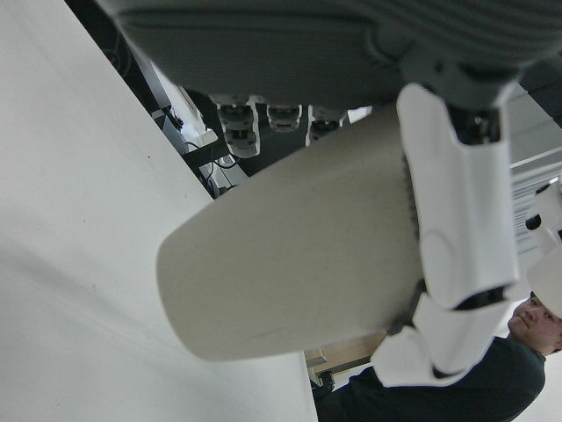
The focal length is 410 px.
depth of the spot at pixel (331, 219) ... 0.11 metres
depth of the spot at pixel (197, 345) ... 0.14 metres
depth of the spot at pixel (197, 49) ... 0.08 metres
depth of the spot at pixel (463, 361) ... 0.09 metres
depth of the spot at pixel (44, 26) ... 0.46 metres
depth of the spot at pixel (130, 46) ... 0.69 metres
